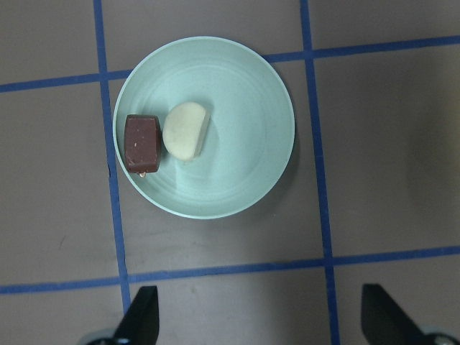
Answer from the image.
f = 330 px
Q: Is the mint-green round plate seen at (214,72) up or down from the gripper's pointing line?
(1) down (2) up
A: 2
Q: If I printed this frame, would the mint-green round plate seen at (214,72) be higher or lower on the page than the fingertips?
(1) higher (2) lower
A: 1
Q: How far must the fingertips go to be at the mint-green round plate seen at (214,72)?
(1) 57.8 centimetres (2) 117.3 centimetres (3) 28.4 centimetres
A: 3
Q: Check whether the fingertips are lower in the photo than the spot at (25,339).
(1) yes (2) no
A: 2
